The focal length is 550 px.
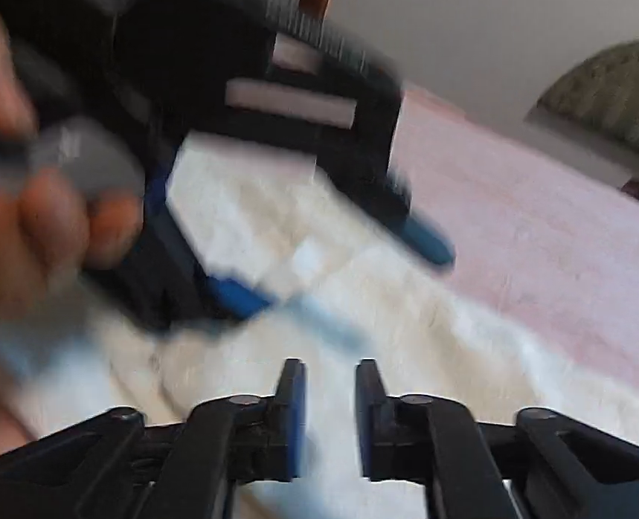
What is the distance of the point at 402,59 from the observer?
1.580 m

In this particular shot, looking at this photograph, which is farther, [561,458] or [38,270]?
[38,270]

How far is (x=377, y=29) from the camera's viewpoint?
1588 millimetres

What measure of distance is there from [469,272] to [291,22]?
288 millimetres

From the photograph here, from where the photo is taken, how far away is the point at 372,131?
149 millimetres

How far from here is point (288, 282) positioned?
0.277 metres

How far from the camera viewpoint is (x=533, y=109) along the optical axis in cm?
141.3

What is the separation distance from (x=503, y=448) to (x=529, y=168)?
614 mm

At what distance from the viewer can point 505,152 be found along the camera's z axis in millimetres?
666

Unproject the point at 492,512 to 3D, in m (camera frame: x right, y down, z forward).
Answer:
(0.021, 0.032, 0.062)

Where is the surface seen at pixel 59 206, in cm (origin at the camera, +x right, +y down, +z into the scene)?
(-6.7, -1.4, 13.3)

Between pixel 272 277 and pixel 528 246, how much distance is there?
0.889 feet

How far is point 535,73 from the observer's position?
4.527ft

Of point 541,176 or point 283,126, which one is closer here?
point 283,126

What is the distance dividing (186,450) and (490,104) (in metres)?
1.552

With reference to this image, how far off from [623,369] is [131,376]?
0.308 metres

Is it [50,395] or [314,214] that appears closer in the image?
[50,395]

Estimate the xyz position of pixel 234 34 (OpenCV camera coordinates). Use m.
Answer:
(-0.022, -0.057, 0.133)

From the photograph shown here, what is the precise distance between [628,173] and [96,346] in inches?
57.03

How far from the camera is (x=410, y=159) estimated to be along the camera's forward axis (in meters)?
0.545

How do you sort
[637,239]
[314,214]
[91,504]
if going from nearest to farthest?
[91,504] < [314,214] < [637,239]

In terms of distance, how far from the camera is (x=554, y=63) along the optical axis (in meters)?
1.341

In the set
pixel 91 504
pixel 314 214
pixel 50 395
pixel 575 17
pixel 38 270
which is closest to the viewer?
pixel 91 504
